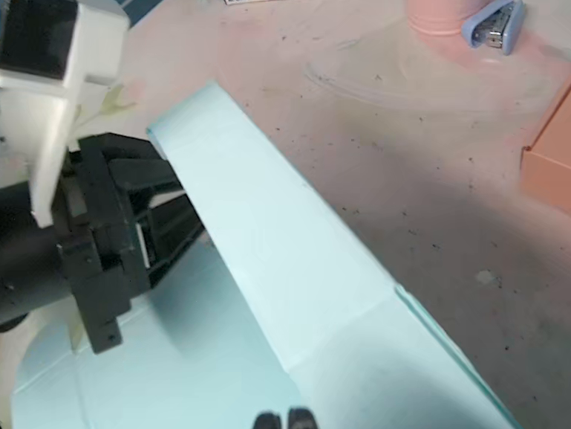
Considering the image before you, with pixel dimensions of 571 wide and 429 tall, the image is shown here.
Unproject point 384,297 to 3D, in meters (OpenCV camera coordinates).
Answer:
(0.028, 0.021, 0.149)

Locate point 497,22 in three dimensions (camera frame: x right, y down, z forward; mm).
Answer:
(205, -173, 469)

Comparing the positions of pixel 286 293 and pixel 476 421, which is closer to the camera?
pixel 476 421

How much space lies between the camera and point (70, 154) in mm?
244

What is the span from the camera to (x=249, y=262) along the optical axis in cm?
16.9

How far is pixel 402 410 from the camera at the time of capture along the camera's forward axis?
0.136 metres

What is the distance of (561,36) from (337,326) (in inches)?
17.59

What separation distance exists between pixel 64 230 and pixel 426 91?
374 mm

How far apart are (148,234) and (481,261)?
0.247 m

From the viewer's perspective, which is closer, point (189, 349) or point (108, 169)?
point (108, 169)

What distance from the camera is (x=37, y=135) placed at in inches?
8.20

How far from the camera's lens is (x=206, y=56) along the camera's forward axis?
61.0 cm

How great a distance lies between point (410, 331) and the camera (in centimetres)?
14.4

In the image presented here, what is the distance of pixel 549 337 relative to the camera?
0.340 m

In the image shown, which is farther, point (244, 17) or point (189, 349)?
point (244, 17)

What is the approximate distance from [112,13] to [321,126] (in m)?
0.317

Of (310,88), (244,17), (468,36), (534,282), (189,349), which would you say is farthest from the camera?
(244,17)

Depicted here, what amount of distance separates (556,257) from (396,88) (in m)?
0.207

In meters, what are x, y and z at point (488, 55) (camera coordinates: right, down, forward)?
(0.199, -0.146, 0.480)

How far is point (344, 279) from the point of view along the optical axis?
6.08 inches

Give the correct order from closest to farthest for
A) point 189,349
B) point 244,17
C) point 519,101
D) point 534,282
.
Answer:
point 189,349 → point 534,282 → point 519,101 → point 244,17

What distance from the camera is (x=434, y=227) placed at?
40.3cm

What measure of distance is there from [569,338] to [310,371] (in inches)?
10.30
